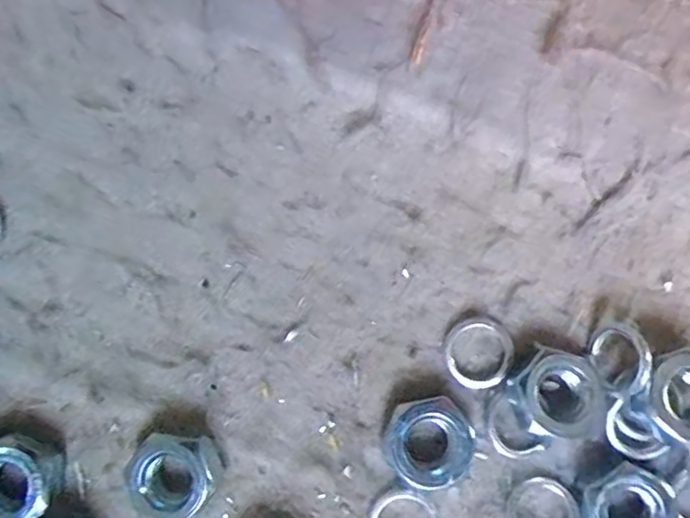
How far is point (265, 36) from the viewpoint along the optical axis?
11.8 centimetres

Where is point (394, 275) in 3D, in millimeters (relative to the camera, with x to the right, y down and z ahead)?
(10, 3, 120)

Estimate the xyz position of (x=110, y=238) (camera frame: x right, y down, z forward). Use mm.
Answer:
(-48, -4, 120)

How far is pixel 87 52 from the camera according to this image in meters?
0.121

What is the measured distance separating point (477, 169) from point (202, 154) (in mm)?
57

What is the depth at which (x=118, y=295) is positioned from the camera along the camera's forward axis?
0.119m

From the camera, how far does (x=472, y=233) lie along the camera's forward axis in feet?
0.391

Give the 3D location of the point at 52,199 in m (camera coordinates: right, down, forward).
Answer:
(-0.060, -0.012, 0.120)

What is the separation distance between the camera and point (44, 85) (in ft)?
0.397

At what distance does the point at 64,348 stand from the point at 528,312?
0.095 metres

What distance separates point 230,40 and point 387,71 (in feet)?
0.106

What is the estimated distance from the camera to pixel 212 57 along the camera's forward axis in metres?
0.119

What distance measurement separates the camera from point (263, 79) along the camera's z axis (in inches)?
4.70

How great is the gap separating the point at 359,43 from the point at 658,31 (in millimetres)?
61

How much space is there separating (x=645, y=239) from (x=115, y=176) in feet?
0.358

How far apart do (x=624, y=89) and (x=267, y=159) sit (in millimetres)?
73

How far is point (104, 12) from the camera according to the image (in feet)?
0.389

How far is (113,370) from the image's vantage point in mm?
118
